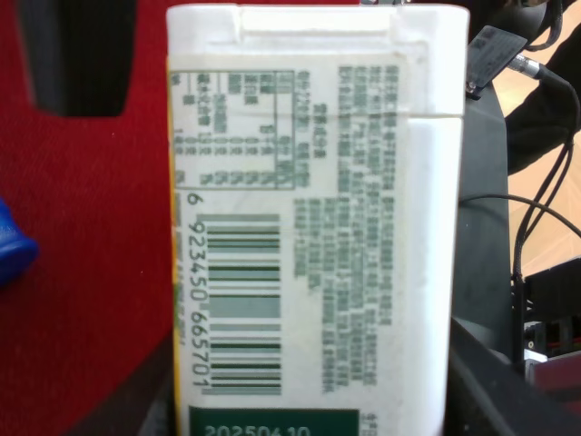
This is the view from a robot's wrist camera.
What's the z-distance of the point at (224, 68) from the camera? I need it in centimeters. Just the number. 8.3
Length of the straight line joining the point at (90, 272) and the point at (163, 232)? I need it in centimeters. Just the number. 5.7
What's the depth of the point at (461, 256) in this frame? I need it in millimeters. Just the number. 473
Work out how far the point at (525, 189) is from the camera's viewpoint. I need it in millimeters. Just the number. 1439
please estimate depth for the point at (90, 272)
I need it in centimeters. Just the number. 36.6
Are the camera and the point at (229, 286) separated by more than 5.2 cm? Yep.
